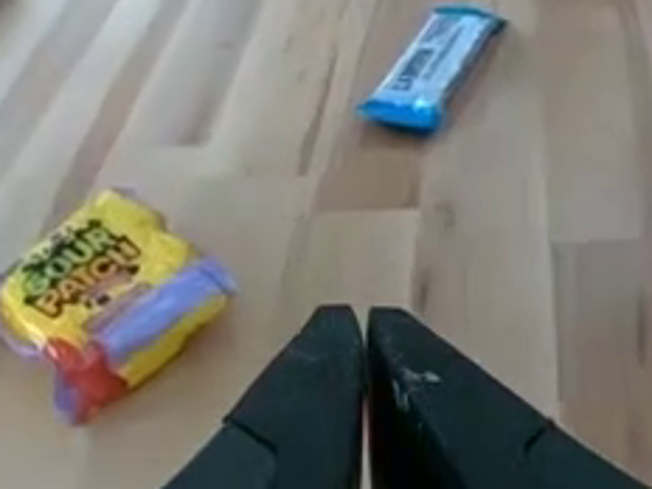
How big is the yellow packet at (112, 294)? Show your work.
Physical size ≈ 5.8 cm
Edges: (38, 355), (180, 239)
Size in pixels = √((180 - 38)² + (355 - 239)²) = 183 px
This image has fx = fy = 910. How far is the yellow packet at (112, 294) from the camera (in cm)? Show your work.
Depth = focal length × physical size / size in pixels = 910 × 5.8 / 183 = 28.8 cm
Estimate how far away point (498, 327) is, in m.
0.275
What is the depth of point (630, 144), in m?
0.330
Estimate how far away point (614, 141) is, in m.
0.333
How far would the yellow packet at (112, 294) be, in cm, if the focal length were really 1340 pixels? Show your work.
Depth = focal length × physical size / size in pixels = 1340 × 5.8 / 183 = 42.5 cm
